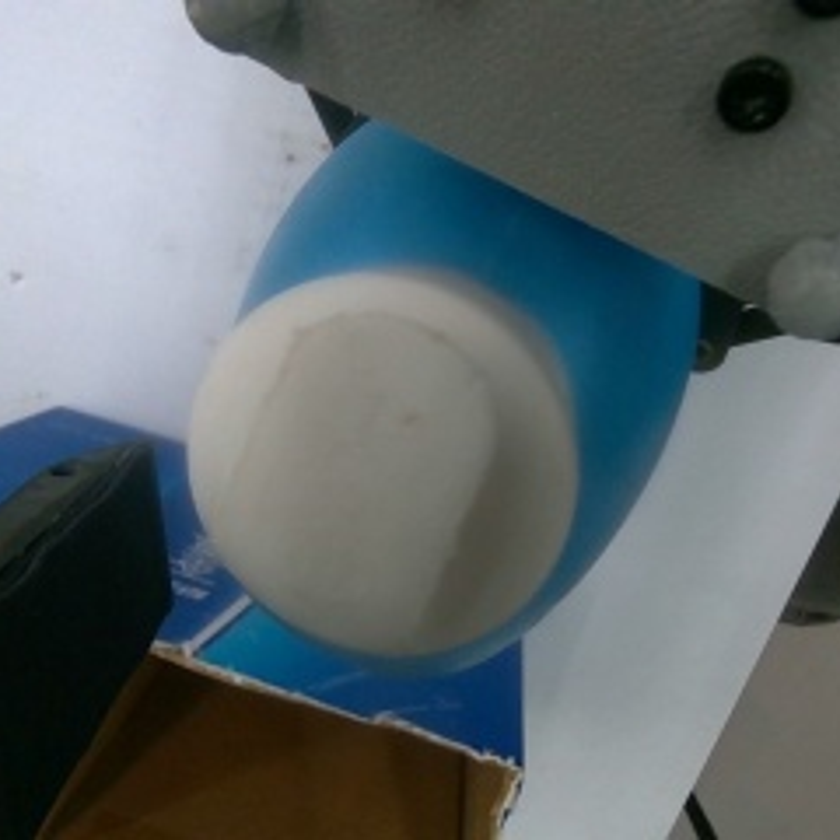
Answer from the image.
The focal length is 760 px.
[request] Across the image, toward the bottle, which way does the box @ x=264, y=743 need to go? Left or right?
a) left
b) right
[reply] b) right
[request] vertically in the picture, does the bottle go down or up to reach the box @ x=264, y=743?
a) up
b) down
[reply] b) down
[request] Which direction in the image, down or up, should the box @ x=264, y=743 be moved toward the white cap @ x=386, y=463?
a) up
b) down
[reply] a) up
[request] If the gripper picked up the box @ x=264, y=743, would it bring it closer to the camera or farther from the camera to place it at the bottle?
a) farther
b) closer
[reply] b) closer
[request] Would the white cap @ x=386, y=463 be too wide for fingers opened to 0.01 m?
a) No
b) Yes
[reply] b) Yes
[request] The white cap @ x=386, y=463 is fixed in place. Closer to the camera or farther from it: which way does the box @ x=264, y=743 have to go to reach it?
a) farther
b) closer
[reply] b) closer
